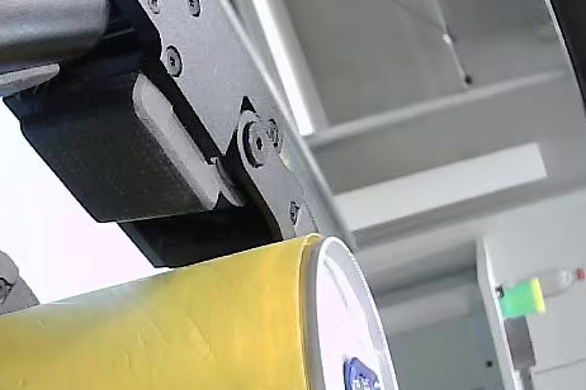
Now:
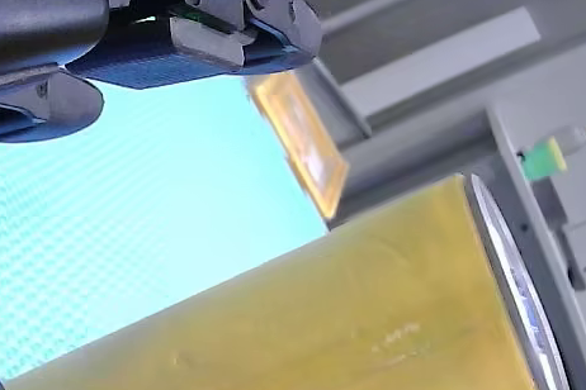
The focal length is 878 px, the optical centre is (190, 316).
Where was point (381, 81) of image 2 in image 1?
[376, 196]
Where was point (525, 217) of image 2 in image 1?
[493, 352]
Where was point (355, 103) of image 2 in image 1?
[345, 216]
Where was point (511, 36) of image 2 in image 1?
[516, 169]
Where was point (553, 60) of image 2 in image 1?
[554, 199]
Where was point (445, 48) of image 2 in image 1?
[447, 173]
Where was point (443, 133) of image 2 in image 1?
[428, 258]
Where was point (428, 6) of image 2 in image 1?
[437, 127]
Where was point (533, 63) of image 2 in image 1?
[532, 200]
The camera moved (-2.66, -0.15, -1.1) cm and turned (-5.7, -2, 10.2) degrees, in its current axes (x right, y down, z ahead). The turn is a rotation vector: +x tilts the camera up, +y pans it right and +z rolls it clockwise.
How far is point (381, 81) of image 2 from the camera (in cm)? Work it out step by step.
In image 1: (376, 196)
Lens distortion: too large to triangulate
Depth ~ 250.3 cm
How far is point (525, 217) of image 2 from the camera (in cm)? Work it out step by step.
In image 1: (493, 352)
Lens distortion: too large to triangulate
Depth ~ 156.8 cm
